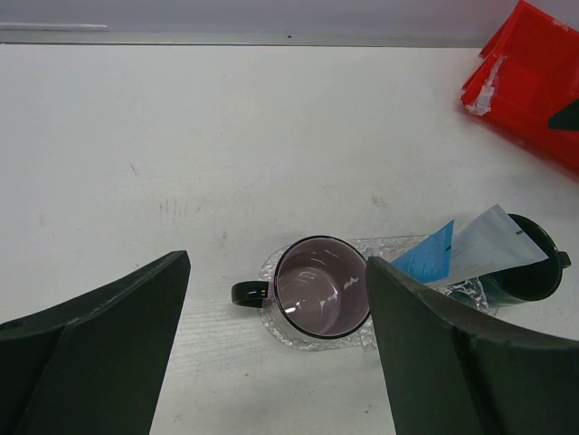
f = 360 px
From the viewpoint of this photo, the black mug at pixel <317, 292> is 37.8 cm away.
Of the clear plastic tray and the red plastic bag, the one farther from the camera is the red plastic bag.
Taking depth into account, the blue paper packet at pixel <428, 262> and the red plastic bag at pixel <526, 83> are 47.4 cm apart.
